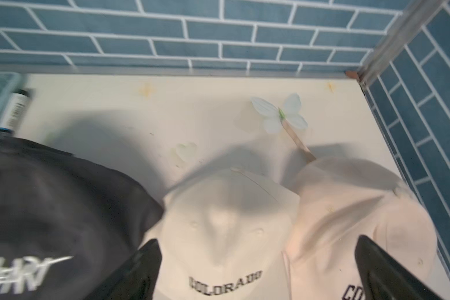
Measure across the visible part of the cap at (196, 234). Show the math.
Actual size ≈ 17.1 cm
Edges: (145, 234), (289, 234)
Apparent size = 289 − 145 = 144 px
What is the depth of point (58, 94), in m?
0.32
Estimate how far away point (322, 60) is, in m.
0.45
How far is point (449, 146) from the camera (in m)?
0.36
